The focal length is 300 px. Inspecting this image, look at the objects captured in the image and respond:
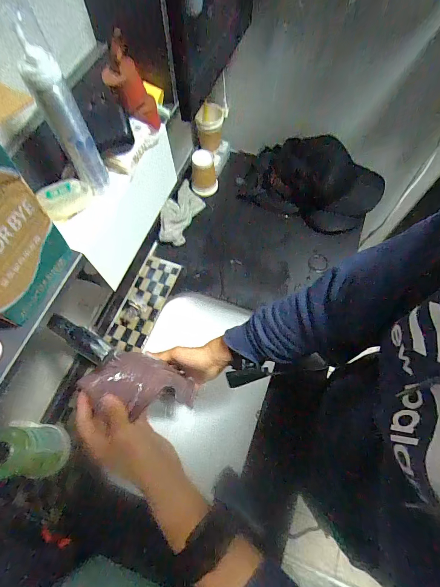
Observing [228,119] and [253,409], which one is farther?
[228,119]

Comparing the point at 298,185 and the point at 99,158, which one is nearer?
the point at 99,158

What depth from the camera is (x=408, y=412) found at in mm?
265

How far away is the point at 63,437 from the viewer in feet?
1.64

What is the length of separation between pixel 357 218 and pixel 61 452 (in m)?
0.86

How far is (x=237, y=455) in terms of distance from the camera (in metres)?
0.62

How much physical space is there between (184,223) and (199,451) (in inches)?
21.66

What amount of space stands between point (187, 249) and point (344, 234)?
417 millimetres

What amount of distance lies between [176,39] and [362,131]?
49.9cm

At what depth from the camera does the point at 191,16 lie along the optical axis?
1.596 ft

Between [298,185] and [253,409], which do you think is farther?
[298,185]

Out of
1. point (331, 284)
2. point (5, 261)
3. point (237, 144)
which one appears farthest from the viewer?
point (237, 144)

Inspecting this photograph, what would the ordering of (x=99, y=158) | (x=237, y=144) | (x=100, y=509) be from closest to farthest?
1. (x=99, y=158)
2. (x=100, y=509)
3. (x=237, y=144)

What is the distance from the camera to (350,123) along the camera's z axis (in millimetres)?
770

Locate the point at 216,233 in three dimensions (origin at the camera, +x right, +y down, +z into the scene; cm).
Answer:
(-1.0, -16.3, 83.0)

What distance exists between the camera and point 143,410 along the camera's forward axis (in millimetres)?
391

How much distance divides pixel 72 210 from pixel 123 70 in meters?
0.19

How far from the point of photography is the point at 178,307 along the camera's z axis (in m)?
0.72

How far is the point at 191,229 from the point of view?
2.611ft

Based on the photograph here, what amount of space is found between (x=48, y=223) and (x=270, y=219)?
64.4 cm

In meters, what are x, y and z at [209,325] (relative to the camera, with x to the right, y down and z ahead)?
(-0.027, 0.080, 0.721)

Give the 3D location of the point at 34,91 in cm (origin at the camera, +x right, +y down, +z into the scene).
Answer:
(-16.8, -18.3, 27.5)

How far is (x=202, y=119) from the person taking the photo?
2.584ft
